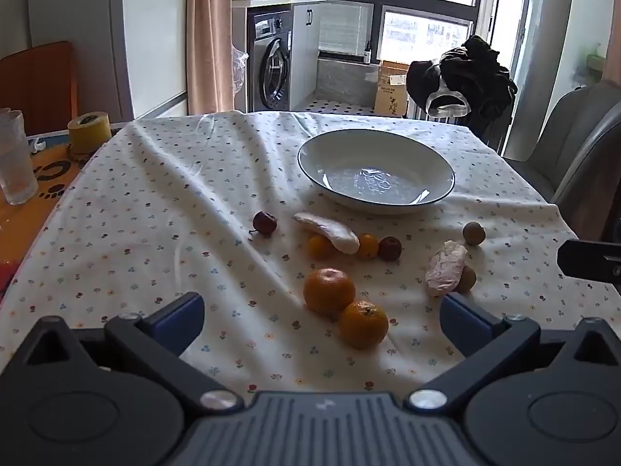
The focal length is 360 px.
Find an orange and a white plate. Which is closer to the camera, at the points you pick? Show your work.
Orange: pixel (329, 289), depth: about 28.8 cm
White plate: pixel (379, 172), depth: about 50.7 cm
Compare the depths: 28.8 < 50.7
Closer: orange
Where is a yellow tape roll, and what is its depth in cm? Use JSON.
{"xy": [91, 129], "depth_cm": 51.3}
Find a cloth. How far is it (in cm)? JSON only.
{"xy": [153, 222], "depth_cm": 38.4}
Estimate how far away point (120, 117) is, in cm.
100.6
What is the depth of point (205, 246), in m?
0.36
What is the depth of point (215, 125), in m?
0.63
